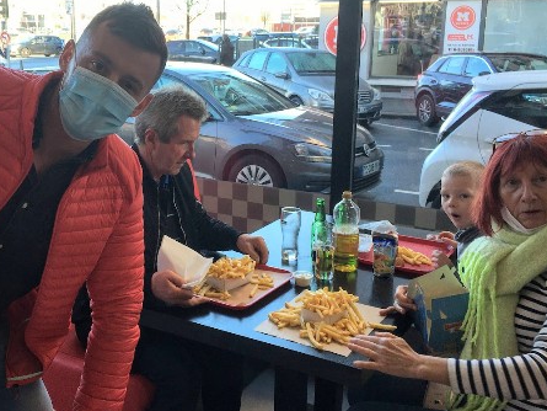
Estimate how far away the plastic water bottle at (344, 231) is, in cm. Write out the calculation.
Endpoints: (347, 190), (344, 272)
True size ≈ 27.4 cm
Size in pixels = √((347 - 344)² + (272 - 190)²) = 82 px
Focal length ≈ 640 px
Distance = focal length × true size / size in pixels = 640 × 27.4 / 82 = 213.9 cm
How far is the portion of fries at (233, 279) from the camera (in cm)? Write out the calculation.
Endpoints: (197, 295), (264, 274)
True size ≈ 21.6 cm
Size in pixels = √((264 - 197)² + (295 - 274)²) = 70 px
Distance = focal length × true size / size in pixels = 640 × 21.6 / 70 = 197.5 cm
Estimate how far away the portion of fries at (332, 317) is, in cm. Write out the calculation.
Endpoints: (268, 315), (394, 328)
True size ≈ 33.5 cm
Size in pixels = √((394 - 268)² + (328 - 315)²) = 127 px
Distance = focal length × true size / size in pixels = 640 × 33.5 / 127 = 168.8 cm
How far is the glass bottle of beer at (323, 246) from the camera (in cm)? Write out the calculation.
Endpoints: (322, 197), (322, 285)
True size ≈ 29.1 cm
Size in pixels = 285 - 197 = 88 px
Distance = focal length × true size / size in pixels = 640 × 29.1 / 88 = 211.6 cm
